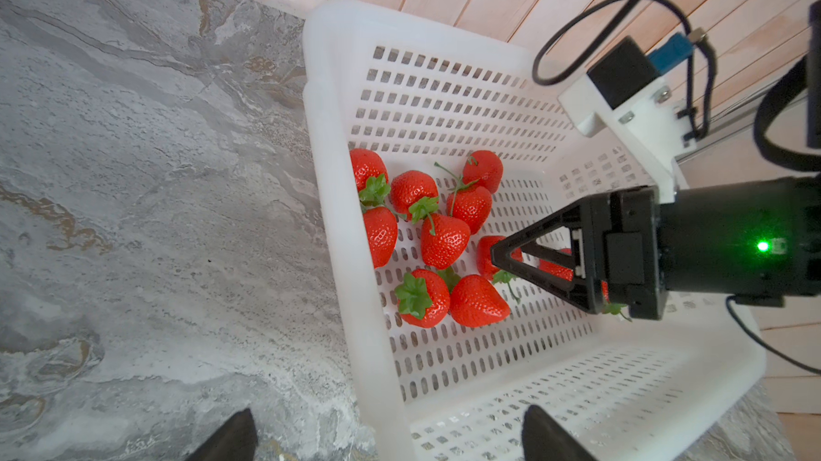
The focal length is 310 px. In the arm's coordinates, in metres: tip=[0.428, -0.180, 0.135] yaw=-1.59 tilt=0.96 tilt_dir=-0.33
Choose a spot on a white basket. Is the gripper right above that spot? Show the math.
White basket: pixel (421, 91)
Going straight down, the gripper lands at: (367, 417)
Error right in the image ≈ 0.042 m
Error up in the image ≈ 0.191 m
Image right, in the arm's axes = (cos(yaw), sin(yaw)) = (cos(-1.59), sin(-1.59)) = (-0.019, -1.000)
Image up, in the arm's axes = (-sin(yaw), cos(yaw)) = (1.000, -0.019)
Move = error right × image right + error up × image up = 0.042 × (-0.019, -1.000) + 0.191 × (1.000, -0.019) = (0.190, -0.046) m
Target = tip + move = (0.428, -0.180) + (0.190, -0.046) = (0.618, -0.226) m
Distance to move = √(0.190² + (-0.046)²) = 0.195 m
Lined up (within 0.02 m)? 0.195 ≥ 0.02, so no
